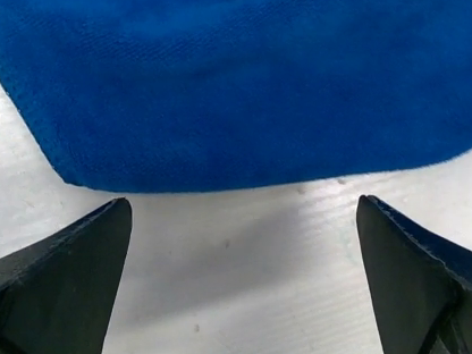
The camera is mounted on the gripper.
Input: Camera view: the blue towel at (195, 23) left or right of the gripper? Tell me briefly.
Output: Hmm, left.
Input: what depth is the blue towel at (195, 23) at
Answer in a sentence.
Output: That's 15.7 cm.
